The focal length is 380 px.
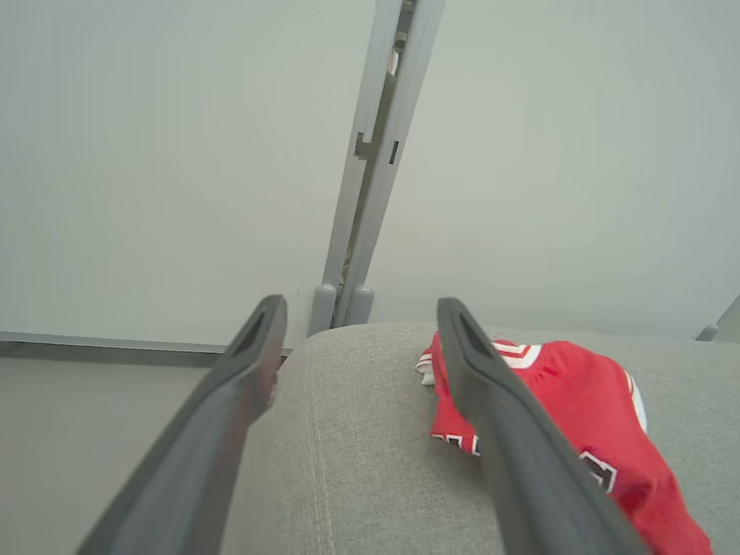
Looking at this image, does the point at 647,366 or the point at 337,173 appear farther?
the point at 337,173

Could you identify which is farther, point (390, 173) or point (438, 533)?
point (390, 173)

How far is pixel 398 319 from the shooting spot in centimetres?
76.4

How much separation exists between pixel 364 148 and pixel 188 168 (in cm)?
26.4

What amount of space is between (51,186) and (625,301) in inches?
43.36

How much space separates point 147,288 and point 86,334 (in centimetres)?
15.1

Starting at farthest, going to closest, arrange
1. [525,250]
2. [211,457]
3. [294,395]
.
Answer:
[525,250], [294,395], [211,457]

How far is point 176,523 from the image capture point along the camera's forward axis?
2.11 inches

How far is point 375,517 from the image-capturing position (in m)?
0.25

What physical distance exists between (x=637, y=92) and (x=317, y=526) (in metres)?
0.75

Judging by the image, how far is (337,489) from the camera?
0.27 meters

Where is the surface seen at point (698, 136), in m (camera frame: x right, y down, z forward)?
(0.583, -0.251, 0.681)

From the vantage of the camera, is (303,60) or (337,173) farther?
(337,173)

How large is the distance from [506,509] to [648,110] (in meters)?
0.79

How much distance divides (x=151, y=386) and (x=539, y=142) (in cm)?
80.3

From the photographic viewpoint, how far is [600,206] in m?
0.72

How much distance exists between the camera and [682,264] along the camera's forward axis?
0.84m

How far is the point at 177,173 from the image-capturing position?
533mm

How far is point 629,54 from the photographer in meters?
0.58

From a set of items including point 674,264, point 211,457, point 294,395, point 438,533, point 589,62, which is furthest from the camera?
point 674,264

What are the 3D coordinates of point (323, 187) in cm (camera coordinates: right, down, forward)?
(-7.4, -14.1, 59.3)

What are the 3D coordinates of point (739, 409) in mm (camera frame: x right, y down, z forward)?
(399, 143, 413)

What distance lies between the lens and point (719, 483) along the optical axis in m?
0.31
